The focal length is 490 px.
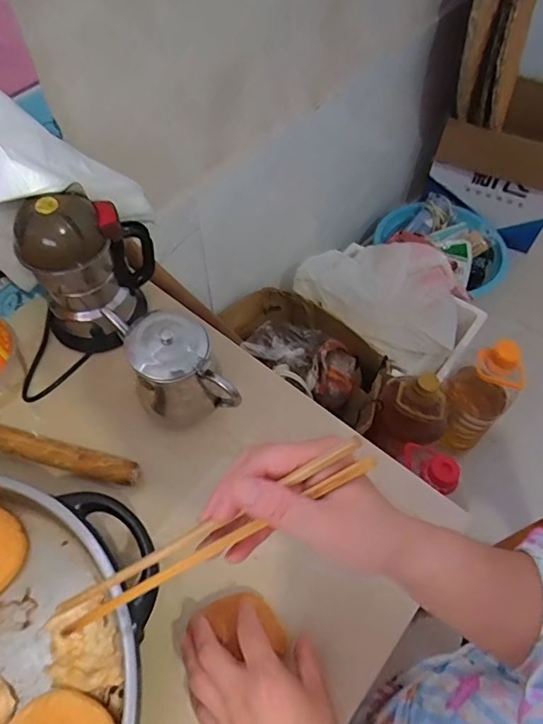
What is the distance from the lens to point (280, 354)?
1140 millimetres

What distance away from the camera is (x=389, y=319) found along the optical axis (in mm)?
1255

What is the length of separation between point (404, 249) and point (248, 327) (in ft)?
1.513

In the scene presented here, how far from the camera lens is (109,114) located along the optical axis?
2.166 ft

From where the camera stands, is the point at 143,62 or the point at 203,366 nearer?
the point at 203,366

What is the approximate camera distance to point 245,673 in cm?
38.4

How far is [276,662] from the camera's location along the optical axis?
386 millimetres

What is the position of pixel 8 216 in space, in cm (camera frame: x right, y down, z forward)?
(-28.1, -15.5, 52.4)

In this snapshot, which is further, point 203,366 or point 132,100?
point 132,100

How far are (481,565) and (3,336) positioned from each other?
1.679 ft

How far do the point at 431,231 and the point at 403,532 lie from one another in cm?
155.5

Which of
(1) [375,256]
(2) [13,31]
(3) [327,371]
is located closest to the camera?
(2) [13,31]

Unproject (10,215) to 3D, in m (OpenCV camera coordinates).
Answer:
(-0.278, -0.156, 0.524)

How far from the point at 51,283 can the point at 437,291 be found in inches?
38.20

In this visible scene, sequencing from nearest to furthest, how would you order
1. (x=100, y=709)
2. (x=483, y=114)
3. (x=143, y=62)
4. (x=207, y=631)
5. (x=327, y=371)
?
1. (x=100, y=709)
2. (x=207, y=631)
3. (x=143, y=62)
4. (x=327, y=371)
5. (x=483, y=114)

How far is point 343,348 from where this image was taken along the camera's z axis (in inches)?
45.55

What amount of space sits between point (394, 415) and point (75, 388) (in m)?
0.672

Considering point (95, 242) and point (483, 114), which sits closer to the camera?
point (95, 242)

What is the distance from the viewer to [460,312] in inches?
52.02

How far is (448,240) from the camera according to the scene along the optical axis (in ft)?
5.315

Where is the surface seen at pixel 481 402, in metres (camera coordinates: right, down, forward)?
(0.547, 0.106, 1.280)

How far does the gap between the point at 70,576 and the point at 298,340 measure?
88.5 cm

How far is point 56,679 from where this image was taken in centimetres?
39.1
